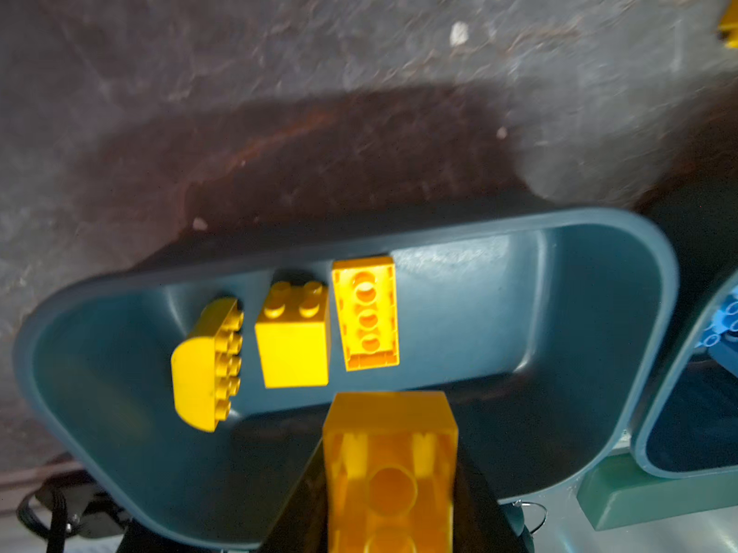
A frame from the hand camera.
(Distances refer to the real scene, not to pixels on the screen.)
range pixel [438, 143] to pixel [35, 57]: 6.4 inches
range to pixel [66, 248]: 6.4 inches
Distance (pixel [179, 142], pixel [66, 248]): 3.2 inches
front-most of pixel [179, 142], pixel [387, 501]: pixel [387, 501]
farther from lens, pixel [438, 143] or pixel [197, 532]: pixel [197, 532]
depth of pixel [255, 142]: 5.6 inches
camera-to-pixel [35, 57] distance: 5.0 inches
